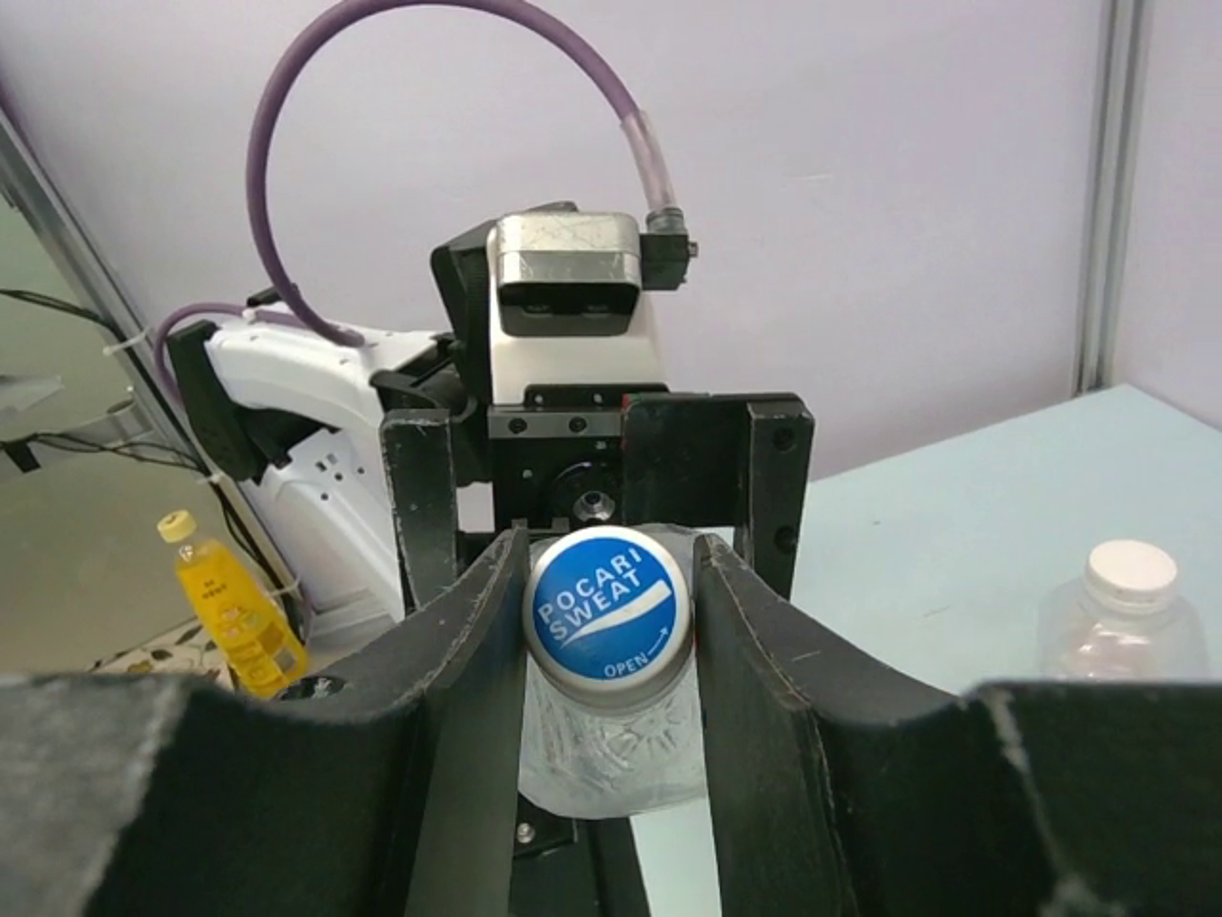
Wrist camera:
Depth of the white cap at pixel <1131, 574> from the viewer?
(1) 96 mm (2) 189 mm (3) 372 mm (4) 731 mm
3
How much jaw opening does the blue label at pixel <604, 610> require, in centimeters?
2.4 cm.
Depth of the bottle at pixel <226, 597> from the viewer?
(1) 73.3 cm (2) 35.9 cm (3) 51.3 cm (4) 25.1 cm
1
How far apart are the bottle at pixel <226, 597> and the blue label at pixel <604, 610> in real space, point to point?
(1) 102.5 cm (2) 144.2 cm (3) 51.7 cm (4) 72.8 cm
4
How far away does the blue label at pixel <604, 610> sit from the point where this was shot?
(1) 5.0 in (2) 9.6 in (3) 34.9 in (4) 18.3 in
1
